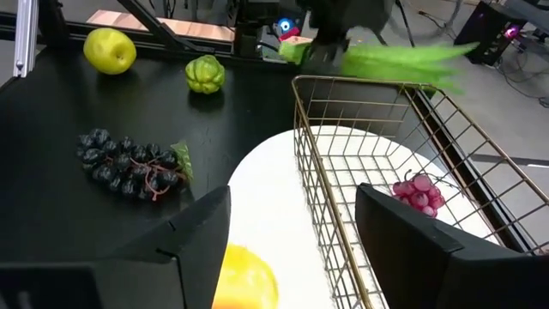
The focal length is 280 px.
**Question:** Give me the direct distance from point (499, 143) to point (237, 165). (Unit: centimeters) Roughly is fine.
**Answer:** 232 cm.

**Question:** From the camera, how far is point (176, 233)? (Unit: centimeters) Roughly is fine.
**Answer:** 7 cm.

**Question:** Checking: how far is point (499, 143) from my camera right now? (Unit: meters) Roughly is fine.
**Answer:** 1.98 m.

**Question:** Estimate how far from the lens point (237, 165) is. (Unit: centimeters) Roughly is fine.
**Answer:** 39 cm.

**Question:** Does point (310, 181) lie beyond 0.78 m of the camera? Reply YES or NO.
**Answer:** NO.

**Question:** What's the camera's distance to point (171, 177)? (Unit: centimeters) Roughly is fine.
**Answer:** 33 cm.

